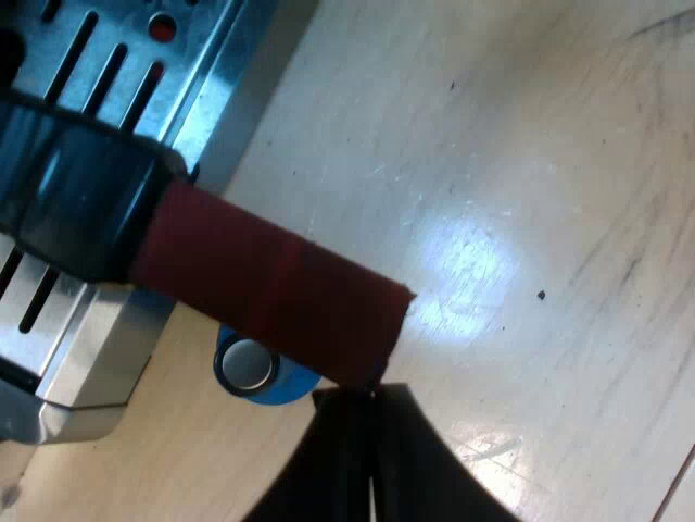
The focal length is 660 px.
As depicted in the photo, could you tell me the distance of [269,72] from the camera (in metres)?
0.311

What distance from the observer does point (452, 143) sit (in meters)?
0.310

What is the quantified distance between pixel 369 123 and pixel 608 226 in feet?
0.397

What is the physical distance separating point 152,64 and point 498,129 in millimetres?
156

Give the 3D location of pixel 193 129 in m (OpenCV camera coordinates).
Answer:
(-0.065, -0.059, 0.265)

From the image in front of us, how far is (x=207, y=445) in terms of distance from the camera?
305mm

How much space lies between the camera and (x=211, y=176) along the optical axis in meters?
0.308

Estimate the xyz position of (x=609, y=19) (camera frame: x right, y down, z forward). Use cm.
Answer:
(11.9, -12.1, 31.1)

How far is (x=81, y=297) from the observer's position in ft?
0.833

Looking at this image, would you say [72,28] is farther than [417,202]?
No

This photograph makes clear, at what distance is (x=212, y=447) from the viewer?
1.002 ft

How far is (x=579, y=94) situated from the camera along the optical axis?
1.017 feet

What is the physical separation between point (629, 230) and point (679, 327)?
5.0cm

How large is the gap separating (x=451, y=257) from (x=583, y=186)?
0.228 feet

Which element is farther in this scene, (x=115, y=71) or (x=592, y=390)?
(x=592, y=390)

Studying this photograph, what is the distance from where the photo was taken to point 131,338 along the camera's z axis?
0.285 m

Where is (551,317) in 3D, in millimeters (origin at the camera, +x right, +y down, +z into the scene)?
(90, 18, 306)

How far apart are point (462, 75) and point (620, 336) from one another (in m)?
0.142

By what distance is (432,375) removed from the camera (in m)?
0.306

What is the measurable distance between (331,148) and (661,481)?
0.706 feet

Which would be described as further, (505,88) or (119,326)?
(505,88)
